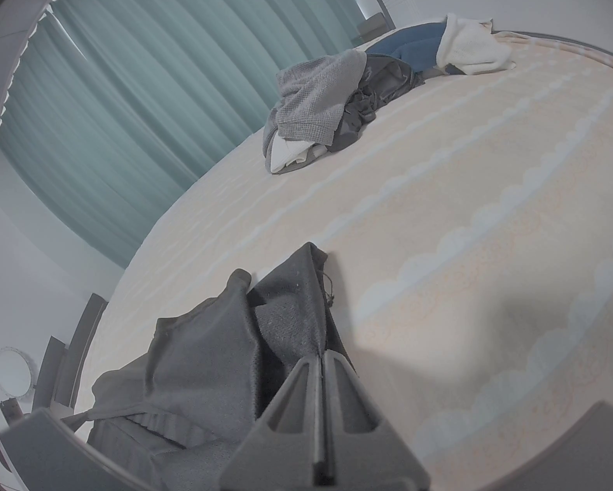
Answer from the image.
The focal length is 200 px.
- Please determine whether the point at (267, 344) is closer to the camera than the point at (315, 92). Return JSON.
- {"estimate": true}
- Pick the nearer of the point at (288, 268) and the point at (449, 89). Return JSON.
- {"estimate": "point at (288, 268)"}
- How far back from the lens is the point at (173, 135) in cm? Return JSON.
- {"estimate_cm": 124.3}
